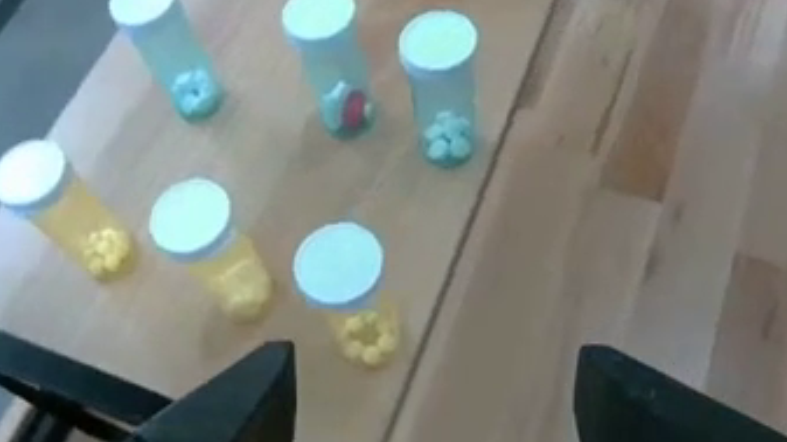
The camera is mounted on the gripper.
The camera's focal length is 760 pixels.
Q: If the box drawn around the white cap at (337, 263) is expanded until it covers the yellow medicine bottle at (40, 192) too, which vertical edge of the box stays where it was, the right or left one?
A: Right
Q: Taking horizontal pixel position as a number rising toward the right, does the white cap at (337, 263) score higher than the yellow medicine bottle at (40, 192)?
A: Yes
